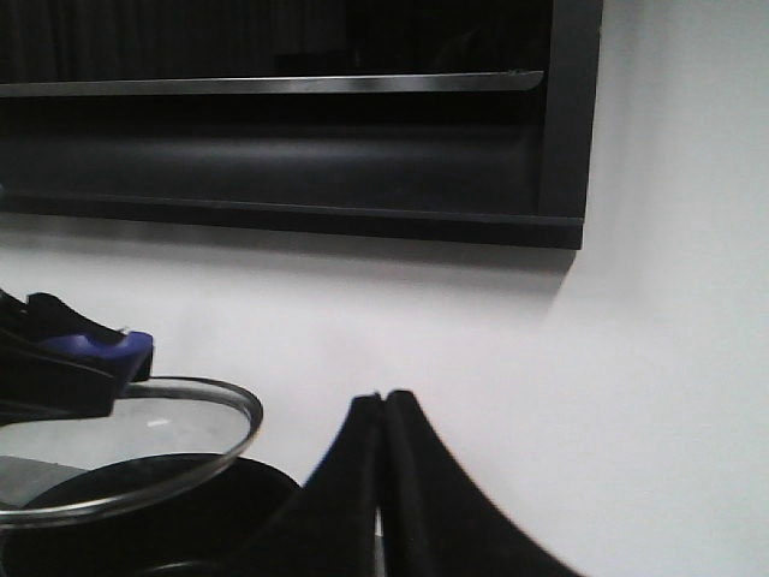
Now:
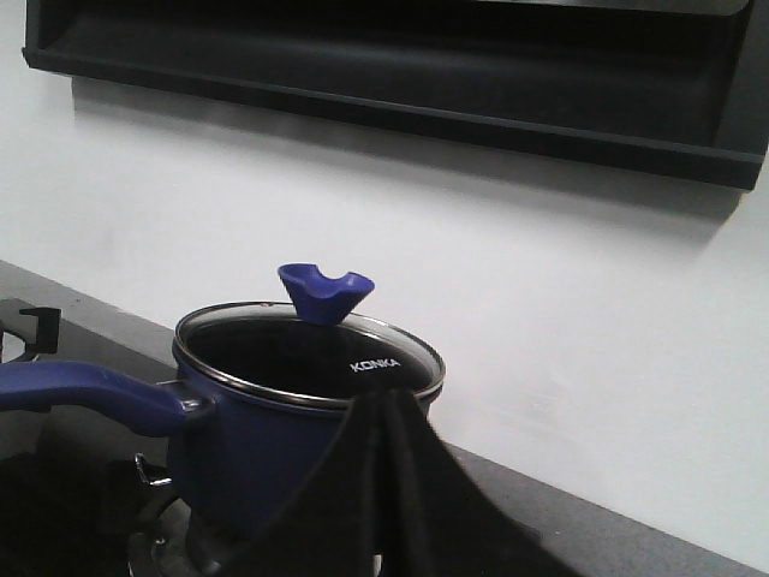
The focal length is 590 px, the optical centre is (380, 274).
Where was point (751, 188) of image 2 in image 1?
[580, 247]
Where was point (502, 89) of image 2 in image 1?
[341, 174]
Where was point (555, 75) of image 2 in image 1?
[388, 155]
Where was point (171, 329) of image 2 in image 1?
[43, 463]
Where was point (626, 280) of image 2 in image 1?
[492, 339]
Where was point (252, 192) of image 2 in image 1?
[109, 301]
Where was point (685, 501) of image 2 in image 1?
[586, 543]
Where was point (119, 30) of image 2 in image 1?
out of view
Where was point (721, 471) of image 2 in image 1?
[611, 508]
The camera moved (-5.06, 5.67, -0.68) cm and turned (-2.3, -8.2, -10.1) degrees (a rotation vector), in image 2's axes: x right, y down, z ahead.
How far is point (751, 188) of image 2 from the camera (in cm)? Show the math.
In image 1: (580, 247)
Lens distortion: small
Corrected for the turn = (580, 247) rotated by (2.3, 8.2, 10.1) degrees = (684, 266)
Disparity in y = 266 - 188 = 78 px
Pixels from centre = 266 - 274 = -8 px
Depth = (focal length × move down - pixels from centre × move ahead) / disparity = (590 × 5.67 - (-8) × (-0.68)) / 78 = (3345.3 - 5.44) / 78 = 3339.86 / 78 = 42.8 cm
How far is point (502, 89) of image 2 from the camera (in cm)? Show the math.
In image 1: (341, 174)
Lens distortion: small
Corrected for the turn = (341, 174) rotated by (2.3, 8.2, 10.1) degrees = (446, 151)
Disparity in y = 151 - 89 = 62 px
Pixels from centre = 151 - 274 = -123 px
Depth = (focal length × move down - pixels from centre × move ahead) / disparity = (590 × 5.67 - (-123) × (-0.68)) / 62 = (3345.3 - 83.64) / 62 = 3261.66 / 62 = 52.6 cm
